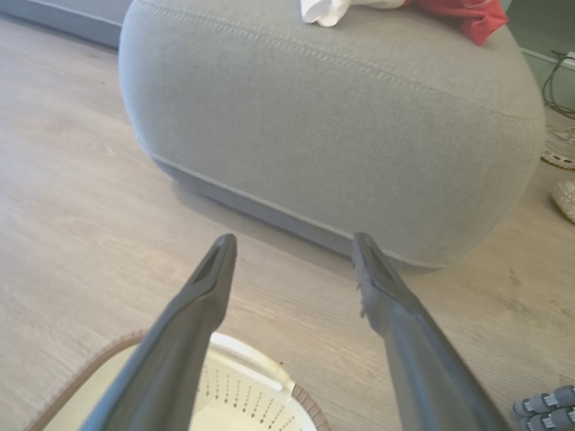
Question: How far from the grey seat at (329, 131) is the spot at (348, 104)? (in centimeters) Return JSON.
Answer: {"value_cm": 3.9}

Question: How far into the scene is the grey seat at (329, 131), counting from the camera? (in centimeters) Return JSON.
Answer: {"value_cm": 34.8}

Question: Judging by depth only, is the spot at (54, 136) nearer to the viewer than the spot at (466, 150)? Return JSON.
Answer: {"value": false}

